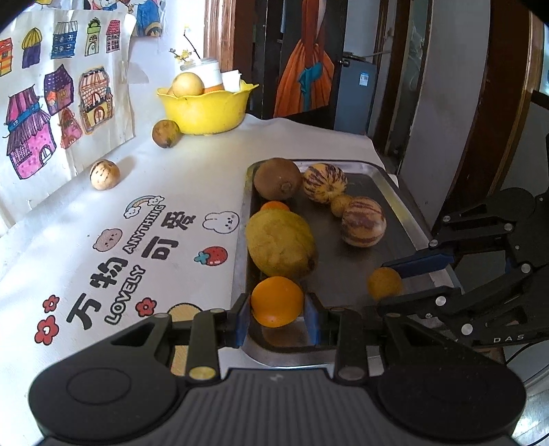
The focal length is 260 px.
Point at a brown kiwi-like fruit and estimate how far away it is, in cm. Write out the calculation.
Location: (278, 178)
Endpoints: (253, 179), (302, 179)
Apparent size = 302 - 253 = 49 px
Actual size ≈ 5.6 cm
Distance from the camera = focal length × actual size / apparent size = 260 × 5.6 / 49 = 29.7 cm
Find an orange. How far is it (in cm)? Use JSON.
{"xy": [277, 301], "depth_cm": 15.0}
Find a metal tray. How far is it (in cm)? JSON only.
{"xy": [405, 240], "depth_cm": 25.6}
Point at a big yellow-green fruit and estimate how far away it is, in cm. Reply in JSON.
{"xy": [280, 243], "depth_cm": 18.4}
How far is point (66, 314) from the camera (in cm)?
15.8
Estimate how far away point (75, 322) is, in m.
0.155
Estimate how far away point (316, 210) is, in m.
0.293
